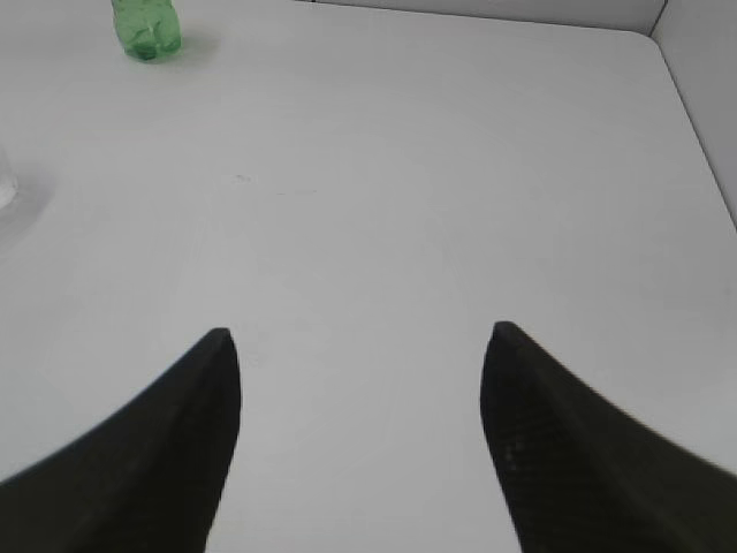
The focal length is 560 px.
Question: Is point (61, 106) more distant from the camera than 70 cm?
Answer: no

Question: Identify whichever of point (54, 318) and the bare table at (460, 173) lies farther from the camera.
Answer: the bare table at (460, 173)

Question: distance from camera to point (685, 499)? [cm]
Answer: 6.3 cm

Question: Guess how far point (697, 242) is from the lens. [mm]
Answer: 449 mm

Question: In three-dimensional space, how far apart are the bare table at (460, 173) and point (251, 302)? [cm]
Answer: 21.1 cm

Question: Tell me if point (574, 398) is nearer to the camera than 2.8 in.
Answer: no

